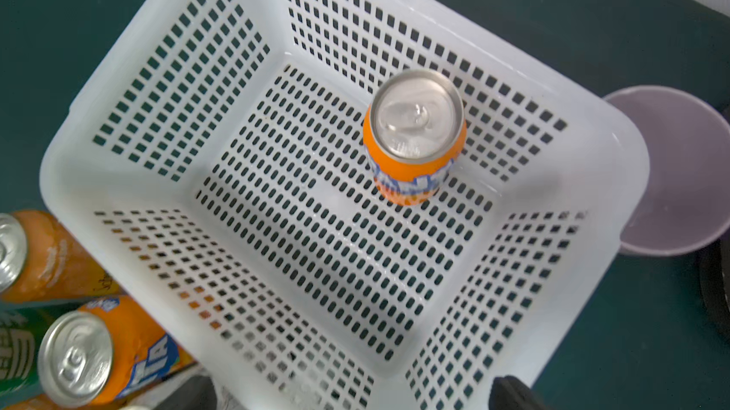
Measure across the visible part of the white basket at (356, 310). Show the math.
True size ≈ 35.3 cm
Edge pixels: (105, 56), (554, 351)
Size in pixels = √((554 - 105)² + (351 - 56)²) = 537 px
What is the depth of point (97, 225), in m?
0.21
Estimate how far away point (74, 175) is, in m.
0.22
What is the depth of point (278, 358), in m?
0.20
